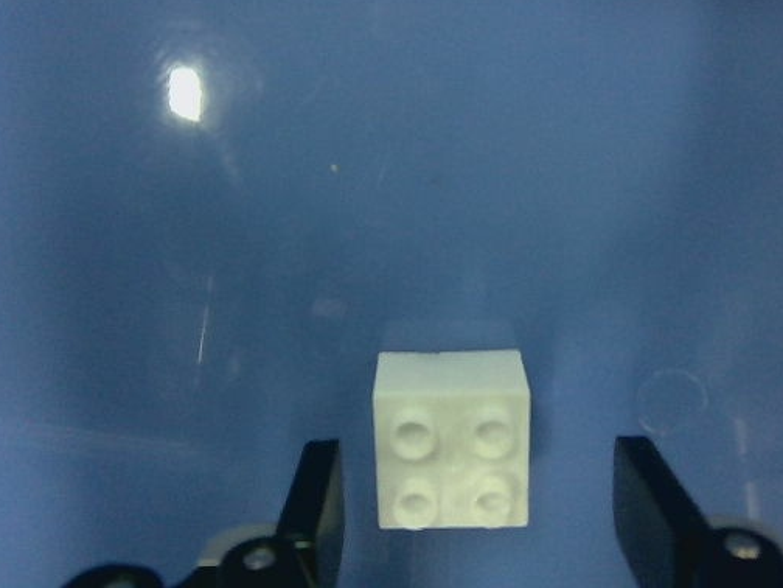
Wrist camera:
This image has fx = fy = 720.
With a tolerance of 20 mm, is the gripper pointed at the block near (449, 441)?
Yes
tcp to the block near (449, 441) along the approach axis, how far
0.7 cm ahead.
